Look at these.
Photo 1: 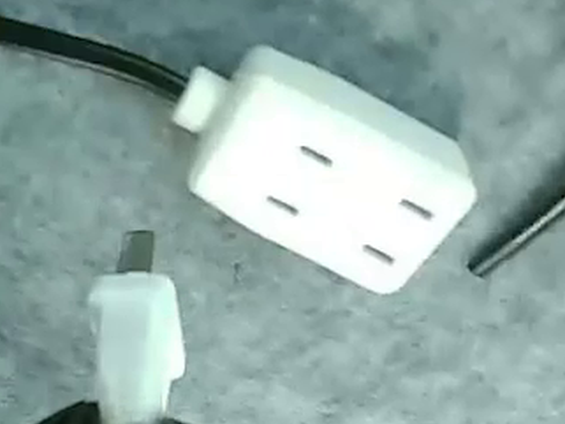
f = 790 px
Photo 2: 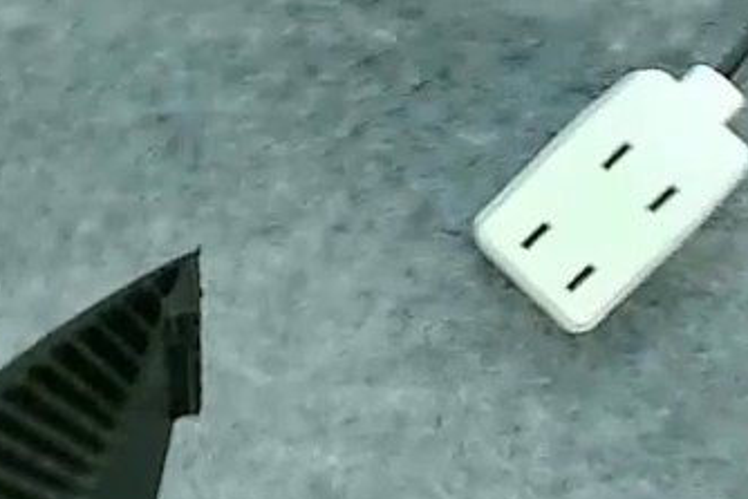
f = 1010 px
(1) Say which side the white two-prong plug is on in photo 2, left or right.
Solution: Right
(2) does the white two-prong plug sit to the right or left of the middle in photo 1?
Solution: Left
